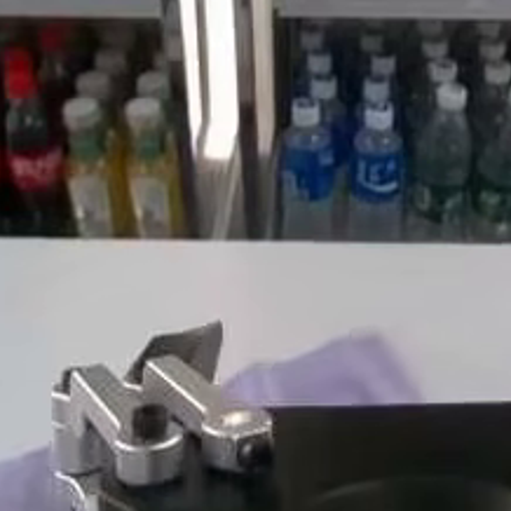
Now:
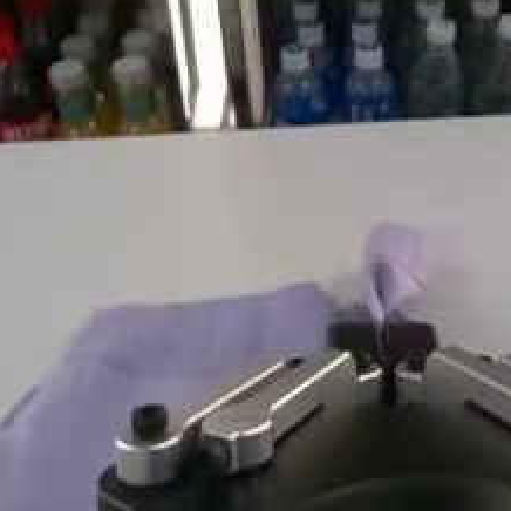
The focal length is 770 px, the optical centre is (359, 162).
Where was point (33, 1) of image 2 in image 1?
[54, 34]
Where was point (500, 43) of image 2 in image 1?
[510, 111]
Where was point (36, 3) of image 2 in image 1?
[56, 37]
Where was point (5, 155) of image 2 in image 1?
[8, 250]
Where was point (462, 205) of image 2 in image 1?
[449, 343]
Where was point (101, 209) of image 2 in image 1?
[97, 320]
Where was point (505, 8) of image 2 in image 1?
out of view
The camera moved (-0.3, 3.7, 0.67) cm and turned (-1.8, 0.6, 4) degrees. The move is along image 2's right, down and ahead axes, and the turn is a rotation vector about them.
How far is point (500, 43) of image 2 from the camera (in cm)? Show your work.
Same point in image 1: (510, 111)
Lens distortion: small
With the camera's turn undone = (510, 111) rotated by (1.8, -0.6, -4) degrees = (497, 77)
Disparity in y = 77 - 43 = 34 px
Pixels from centre = 77 - 162 = -85 px
Depth = (focal length · move down - pixels from centre · move ahead) / disparity = (770 · 3.7 - (-85) · 0.67) / 34 = (2849 - (-56.95)) / 34 = 2905.95 / 34 = 85.5 cm
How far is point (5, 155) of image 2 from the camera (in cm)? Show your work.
Same point in image 1: (8, 250)
Lens distortion: small
With the camera's turn undone = (8, 250) rotated by (1.8, -0.6, -4) degrees = (6, 251)
Disparity in y = 251 - 155 = 96 px
Pixels from centre = 251 - 162 = 89 px
Depth = (focal length · move down - pixels from centre · move ahead) / disparity = (770 · 3.7 - 89 · 0.67) / 96 = (2849 - 59.63) / 96 = 2789.37 / 96 = 29.1 cm
